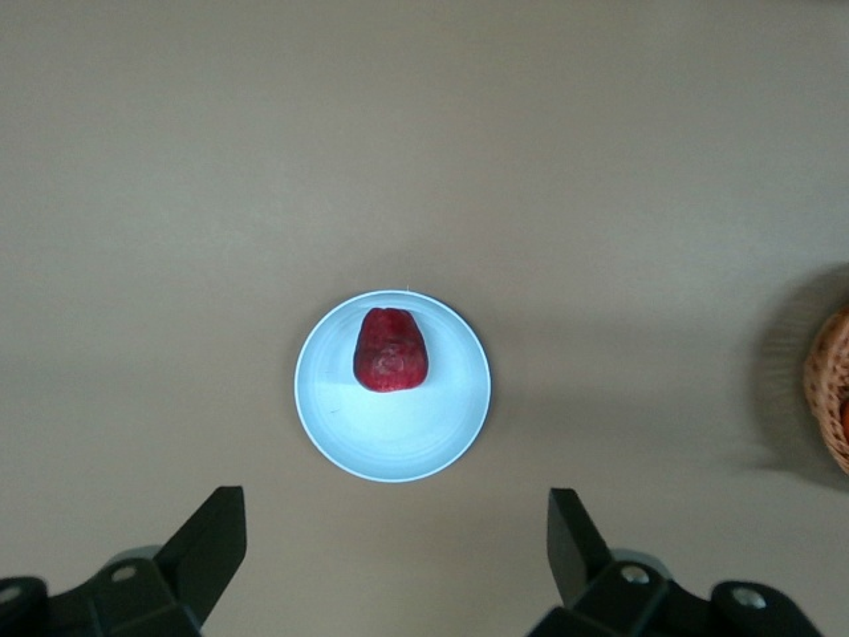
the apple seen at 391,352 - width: 2.5 inches
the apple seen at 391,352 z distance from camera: 18.2 inches
